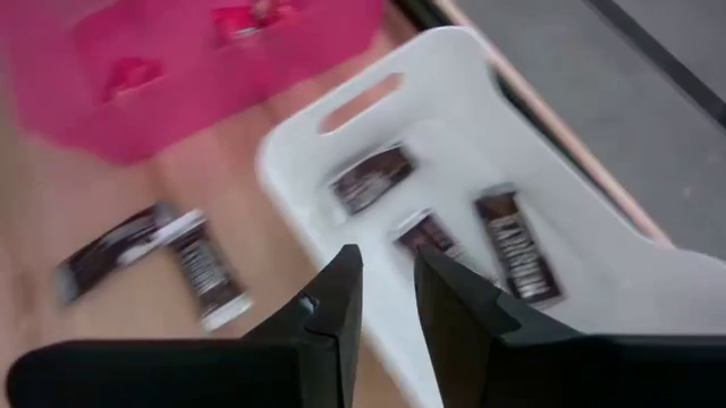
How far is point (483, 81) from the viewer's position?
0.208 m

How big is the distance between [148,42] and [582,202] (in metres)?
0.352

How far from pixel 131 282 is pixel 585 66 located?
57.82 inches

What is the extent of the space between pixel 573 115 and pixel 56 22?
1.312 metres

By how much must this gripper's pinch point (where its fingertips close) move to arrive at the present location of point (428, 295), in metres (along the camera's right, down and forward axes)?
(0.006, 0.005, -0.018)

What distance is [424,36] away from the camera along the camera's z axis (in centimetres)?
19.6

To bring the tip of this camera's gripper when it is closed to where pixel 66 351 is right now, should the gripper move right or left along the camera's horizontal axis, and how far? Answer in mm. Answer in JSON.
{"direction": "left", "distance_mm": 37}

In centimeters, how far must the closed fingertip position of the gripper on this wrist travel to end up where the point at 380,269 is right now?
12.6

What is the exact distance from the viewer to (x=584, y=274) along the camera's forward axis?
21.5 cm

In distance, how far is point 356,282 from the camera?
0.080 metres

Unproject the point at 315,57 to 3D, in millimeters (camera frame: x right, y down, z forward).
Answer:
(-33, -106, 271)

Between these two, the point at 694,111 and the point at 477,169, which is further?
the point at 694,111

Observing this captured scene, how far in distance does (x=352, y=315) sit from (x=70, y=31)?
1.295 feet

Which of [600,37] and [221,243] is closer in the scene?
[221,243]

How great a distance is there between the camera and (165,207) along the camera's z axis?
0.839 ft

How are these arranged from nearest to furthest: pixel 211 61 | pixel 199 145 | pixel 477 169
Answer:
pixel 211 61 → pixel 477 169 → pixel 199 145

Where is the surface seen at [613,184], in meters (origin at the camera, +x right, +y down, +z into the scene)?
(0.162, -0.011, 0.234)

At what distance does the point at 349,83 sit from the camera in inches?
7.51

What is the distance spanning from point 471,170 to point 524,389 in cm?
21.1

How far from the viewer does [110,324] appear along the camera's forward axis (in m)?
0.238

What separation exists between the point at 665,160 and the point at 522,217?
4.085 ft

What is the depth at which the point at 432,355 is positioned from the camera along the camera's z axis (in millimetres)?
89

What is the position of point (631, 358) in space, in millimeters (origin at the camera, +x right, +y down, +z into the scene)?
(26, 15, 35)

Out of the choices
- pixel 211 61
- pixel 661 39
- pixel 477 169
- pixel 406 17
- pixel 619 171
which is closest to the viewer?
pixel 211 61

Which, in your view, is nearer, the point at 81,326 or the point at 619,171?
the point at 81,326

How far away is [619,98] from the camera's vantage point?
3.966ft

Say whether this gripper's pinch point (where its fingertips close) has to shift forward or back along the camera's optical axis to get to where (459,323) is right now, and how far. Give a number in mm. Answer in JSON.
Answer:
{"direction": "back", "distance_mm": 37}
